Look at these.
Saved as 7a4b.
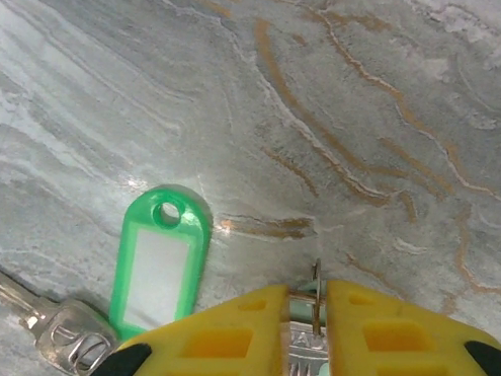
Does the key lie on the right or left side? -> left
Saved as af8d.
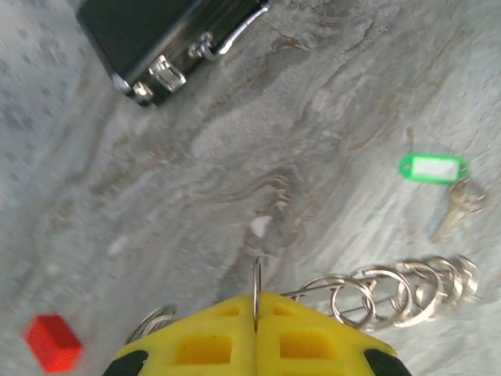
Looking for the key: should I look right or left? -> right
